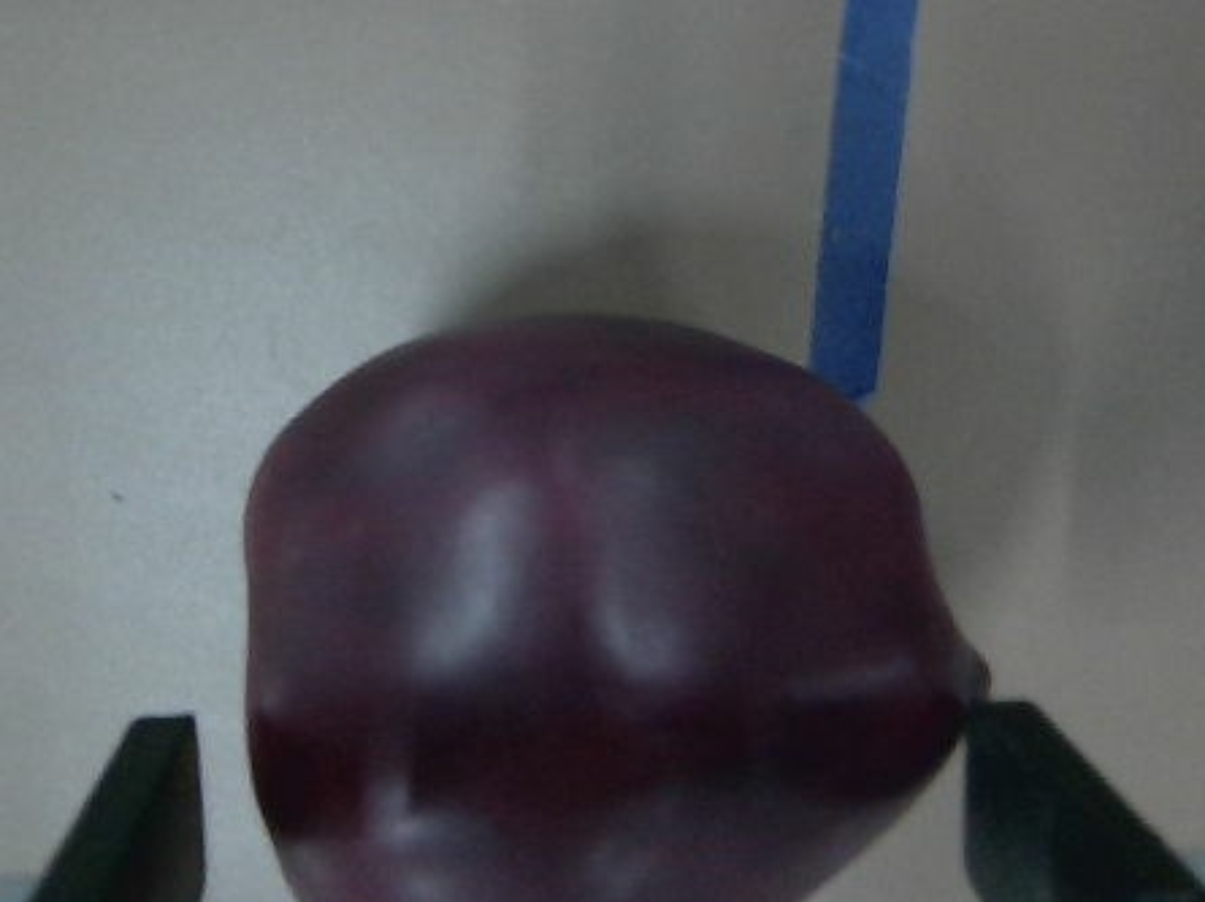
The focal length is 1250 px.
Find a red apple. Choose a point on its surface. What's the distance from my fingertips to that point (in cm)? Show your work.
Where the fingertips would meet: at (577, 743), depth ≈ 16.0 cm
Red apple: at (613, 659), depth ≈ 13.3 cm
Ahead = object depth - fingertip depth = 13.3 - 16.0 = -2.7 cm
Right of the fingertips ≈ 0.2 cm
Down from the fingertips ≈ -1.9 cm
Total distance = √(ahead² + right² + down²) = √((-2.7)² + 0.2² + (-1.9)²) = 3.3 cm
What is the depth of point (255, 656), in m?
0.15
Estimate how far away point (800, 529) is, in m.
0.14
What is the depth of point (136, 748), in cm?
13.4
